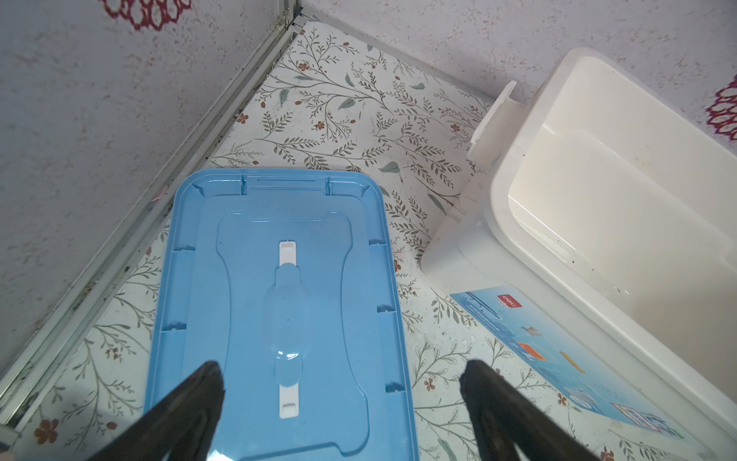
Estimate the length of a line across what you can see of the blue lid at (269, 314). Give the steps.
Real size ≈ 25.0 cm
Endpoints: (157, 314), (400, 314)
Apparent size = 400 - 157 = 243 px
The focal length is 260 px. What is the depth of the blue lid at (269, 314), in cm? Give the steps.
Depth = focal length * real size / apparent size = 260 * 25.0 / 243 = 26.7 cm
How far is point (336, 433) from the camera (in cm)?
25.0
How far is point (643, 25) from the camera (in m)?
0.350
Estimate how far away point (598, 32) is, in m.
0.371
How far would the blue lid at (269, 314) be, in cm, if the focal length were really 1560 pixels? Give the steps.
Depth = focal length * real size / apparent size = 1560 * 25.0 / 243 = 160.5 cm
